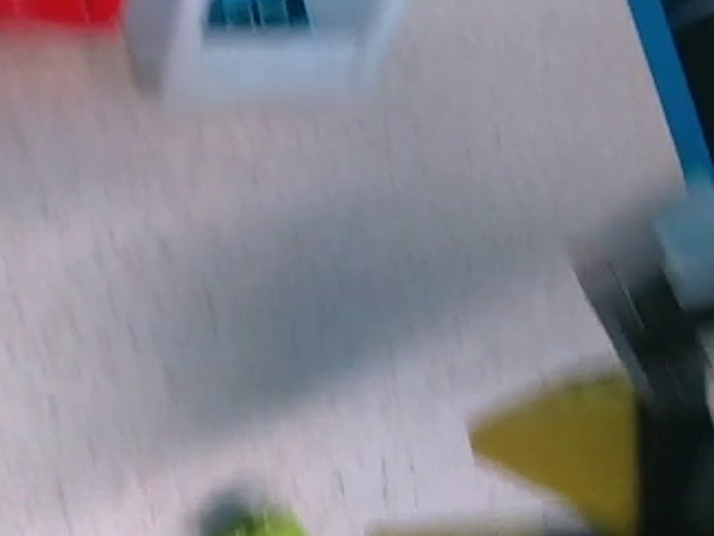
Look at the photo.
(1) Tell me which of the spot at <278, 369> and the spot at <494, 360> sits nearer to the lens. Use a full sentence.
Solution: Looking at the spot at <278, 369> and the spot at <494, 360>, the camera sits closer to the spot at <278, 369>.
(2) Is the separation between the spot at <444, 195> and the camera under 1100 millimetres?
Solution: Yes.
(3) For this image, determine the depth of the spot at <671, 164>. Use a full sentence.
Solution: Seen from the camera, the spot at <671, 164> lies at a depth of 666 millimetres.
(4) Say how far the spot at <444, 195> is from the spot at <494, 360>. Use a full sentence.
Solution: The spot at <444, 195> and the spot at <494, 360> sit about 96 millimetres from each other.
(5) Is the spot at <554, 437> or the spot at <518, 362> the nearer one? Use a full sentence.
Solution: In this photo, of the spot at <554, 437> and the spot at <518, 362>, the one closer to the camera is the spot at <554, 437>.
(6) What's the distance to the spot at <538, 276> from the camera position? Use a full sentence.
Solution: From where the picture was taken, the spot at <538, 276> is about 531 millimetres away.
